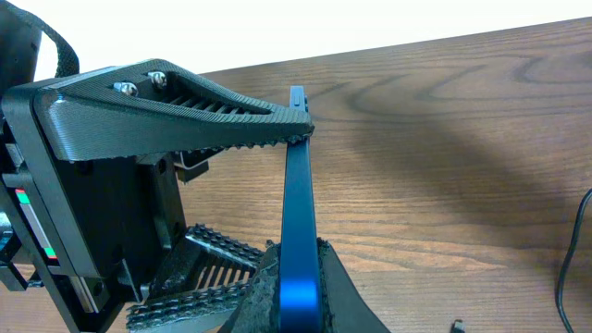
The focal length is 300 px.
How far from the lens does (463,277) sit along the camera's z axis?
34.4 cm

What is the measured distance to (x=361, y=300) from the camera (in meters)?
0.065

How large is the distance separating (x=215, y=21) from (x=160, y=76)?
392 millimetres

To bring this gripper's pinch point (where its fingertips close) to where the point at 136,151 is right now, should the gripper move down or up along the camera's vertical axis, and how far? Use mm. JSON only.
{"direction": "up", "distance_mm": 39}

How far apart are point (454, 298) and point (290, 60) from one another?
0.427m

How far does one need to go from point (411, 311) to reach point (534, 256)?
0.153 metres

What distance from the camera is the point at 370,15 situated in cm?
44.1

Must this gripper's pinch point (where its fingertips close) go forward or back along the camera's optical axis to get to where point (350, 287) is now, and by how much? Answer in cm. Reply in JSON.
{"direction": "back", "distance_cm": 2.3}

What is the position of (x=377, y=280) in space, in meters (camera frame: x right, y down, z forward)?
(0.102, 0.139, 0.361)

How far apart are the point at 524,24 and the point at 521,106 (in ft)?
0.480

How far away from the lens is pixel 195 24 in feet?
1.497

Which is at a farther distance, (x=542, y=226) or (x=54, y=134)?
(x=542, y=226)

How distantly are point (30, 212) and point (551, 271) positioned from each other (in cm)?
45.0

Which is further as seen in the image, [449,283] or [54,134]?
[449,283]

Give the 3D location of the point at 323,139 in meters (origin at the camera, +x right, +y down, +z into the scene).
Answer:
(0.046, -0.039, 0.452)

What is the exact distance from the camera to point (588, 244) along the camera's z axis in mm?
333

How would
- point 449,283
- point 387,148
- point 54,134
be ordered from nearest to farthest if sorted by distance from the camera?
point 54,134
point 449,283
point 387,148

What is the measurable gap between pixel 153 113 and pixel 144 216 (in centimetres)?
7.4

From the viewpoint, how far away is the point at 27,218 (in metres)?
0.097

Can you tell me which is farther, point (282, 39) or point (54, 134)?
point (282, 39)

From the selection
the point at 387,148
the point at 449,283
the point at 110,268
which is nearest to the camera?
the point at 110,268

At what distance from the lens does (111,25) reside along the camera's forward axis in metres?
0.460

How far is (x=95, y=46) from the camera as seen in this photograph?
19.65 inches

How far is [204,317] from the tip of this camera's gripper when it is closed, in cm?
5.9

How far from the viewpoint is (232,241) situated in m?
0.167

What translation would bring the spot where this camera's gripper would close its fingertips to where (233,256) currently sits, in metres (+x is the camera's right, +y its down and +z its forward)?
(-0.031, 0.013, 0.062)

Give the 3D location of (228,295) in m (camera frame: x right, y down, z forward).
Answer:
(-0.029, 0.058, 0.134)
